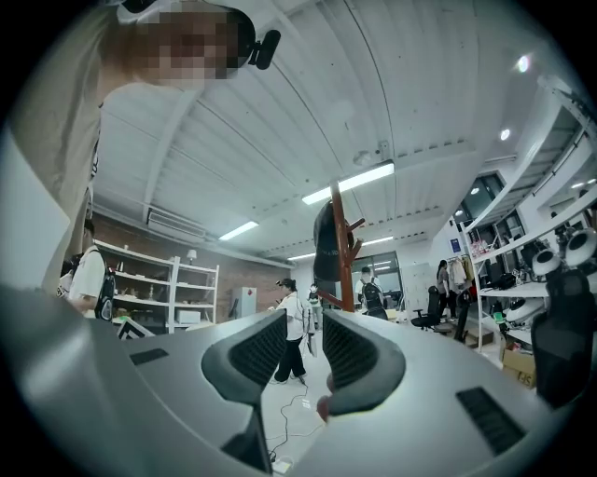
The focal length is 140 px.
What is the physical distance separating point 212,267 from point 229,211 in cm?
207.6

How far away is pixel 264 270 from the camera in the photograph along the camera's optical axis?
204.68 inches

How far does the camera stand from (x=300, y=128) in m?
1.227

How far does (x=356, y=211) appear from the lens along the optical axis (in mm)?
2798

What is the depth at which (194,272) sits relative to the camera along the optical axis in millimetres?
3157

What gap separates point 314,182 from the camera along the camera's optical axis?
6.550ft

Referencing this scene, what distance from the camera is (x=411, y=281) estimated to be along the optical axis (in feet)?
11.829

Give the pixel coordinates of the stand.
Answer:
(345, 252)

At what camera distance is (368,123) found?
3.696 ft

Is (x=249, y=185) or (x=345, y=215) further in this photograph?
(x=345, y=215)

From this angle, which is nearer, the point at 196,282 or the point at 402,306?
the point at 196,282

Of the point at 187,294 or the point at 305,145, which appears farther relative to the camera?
the point at 187,294

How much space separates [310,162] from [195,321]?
3.776 metres

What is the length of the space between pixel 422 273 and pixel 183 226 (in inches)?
257.99

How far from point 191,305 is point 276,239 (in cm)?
275.3

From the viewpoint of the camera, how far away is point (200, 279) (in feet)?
10.604

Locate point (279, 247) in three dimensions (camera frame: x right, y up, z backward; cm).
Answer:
(-79.2, -15.3, -474.7)

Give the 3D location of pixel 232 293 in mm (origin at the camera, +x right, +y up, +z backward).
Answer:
(-2133, -1532, -3904)
